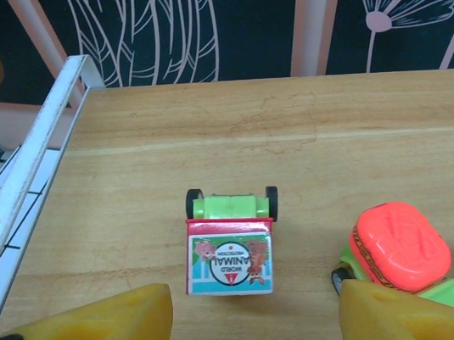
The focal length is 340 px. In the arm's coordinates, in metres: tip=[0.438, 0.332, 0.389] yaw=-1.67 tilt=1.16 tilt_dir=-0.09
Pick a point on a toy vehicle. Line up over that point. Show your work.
Toy vehicle: pixel (230, 253)
Where the gripper would land: (258, 337)
Error right in the image ≈ -0.006 m
Error up in the image ≈ 0.013 m
Image right, in the arm's axes = (cos(yaw), sin(yaw)) = (cos(-1.67), sin(-1.67)) = (-0.099, -0.995)
Image up, in the arm's axes = (-sin(yaw), cos(yaw)) = (0.995, -0.099)
Move = error right * image right + error up * image up = -0.006 * (-0.099, -0.995) + 0.013 * (0.995, -0.099) = (0.014, 0.005) m
Target = tip + move = (0.438, 0.332) + (0.014, 0.005) = (0.452, 0.337) m
Distance to move = sqrt(0.014^2 + 0.005^2) = 0.015 m
Already lined up (within 0.02 m)? 0.015 < 0.02, so yes
